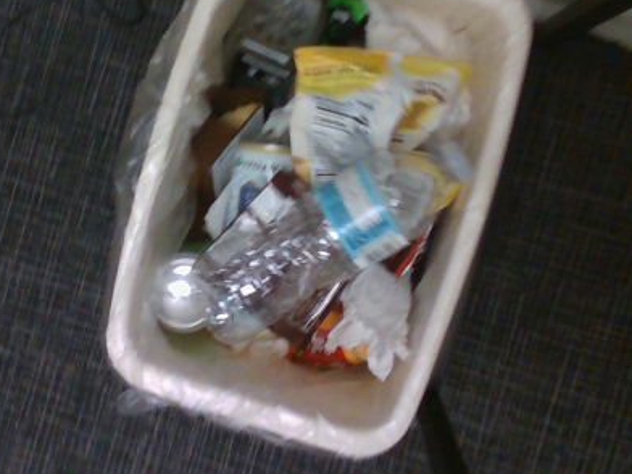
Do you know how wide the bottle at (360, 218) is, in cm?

6.2 centimeters.

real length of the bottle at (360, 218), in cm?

18.0 centimeters.

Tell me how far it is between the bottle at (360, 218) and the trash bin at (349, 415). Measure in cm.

13.4 centimeters.

